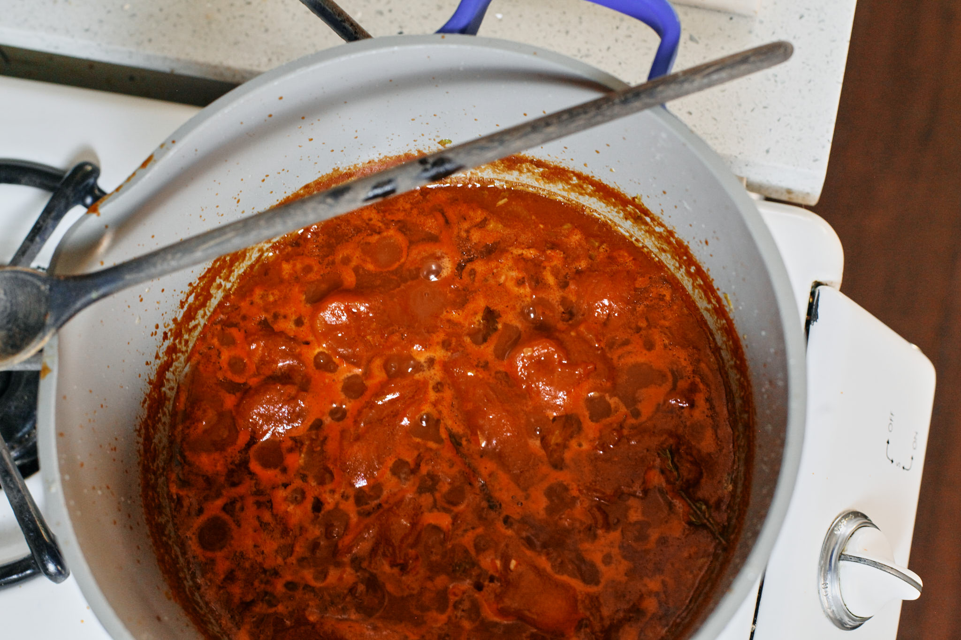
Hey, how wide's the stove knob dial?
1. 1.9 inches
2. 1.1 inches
1. 1.9 inches

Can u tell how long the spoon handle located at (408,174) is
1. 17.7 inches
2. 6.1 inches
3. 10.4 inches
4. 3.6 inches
3. 10.4 inches

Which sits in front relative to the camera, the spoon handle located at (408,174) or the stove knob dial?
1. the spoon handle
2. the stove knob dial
1. the spoon handle

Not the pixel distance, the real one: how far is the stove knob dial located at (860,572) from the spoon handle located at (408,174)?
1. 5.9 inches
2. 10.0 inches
2. 10.0 inches

